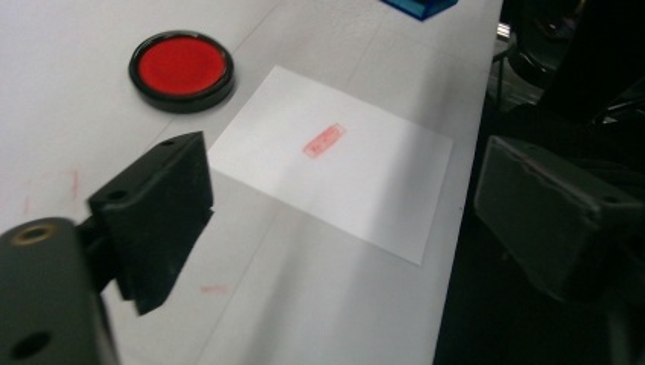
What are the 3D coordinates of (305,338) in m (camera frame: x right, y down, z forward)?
(-0.009, 0.078, 0.166)

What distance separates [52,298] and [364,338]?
0.149 m

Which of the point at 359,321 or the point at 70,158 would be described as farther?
the point at 70,158

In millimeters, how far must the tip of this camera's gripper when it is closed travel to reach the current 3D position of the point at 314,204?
98

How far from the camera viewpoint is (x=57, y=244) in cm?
6.3

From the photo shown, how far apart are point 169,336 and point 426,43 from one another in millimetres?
301

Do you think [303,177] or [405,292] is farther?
[303,177]

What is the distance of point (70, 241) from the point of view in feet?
0.210

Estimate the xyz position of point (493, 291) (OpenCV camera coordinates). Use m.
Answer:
(0.102, 0.065, 0.196)

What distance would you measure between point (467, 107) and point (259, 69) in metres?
0.170

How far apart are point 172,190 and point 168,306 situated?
108mm

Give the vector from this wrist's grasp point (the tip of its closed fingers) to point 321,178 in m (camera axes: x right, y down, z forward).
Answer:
(-0.005, 0.002, 0.106)

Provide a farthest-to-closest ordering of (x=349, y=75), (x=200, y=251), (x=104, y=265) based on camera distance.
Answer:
(x=349, y=75) > (x=200, y=251) > (x=104, y=265)

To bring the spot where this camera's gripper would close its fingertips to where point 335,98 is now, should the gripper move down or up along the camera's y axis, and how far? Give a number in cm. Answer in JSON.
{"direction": "up", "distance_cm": 5.9}

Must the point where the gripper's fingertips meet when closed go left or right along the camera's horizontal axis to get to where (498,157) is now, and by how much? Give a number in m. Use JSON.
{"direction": "right", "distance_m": 0.042}

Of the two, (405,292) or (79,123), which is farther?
(79,123)

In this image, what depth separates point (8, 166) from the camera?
0.187 meters

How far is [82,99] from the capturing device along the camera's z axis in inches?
8.53

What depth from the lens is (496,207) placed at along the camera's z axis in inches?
3.45

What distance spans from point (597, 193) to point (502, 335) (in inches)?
6.12

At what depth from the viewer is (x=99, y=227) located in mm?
69

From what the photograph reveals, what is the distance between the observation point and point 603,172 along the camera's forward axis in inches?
7.83

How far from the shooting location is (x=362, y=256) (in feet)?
0.630

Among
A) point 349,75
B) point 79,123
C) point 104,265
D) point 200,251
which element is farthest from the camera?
point 349,75

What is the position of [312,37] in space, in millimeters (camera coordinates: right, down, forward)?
(-9, -124, 281)

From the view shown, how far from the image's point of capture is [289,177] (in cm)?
21.0

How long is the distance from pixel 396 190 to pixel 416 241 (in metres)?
0.035
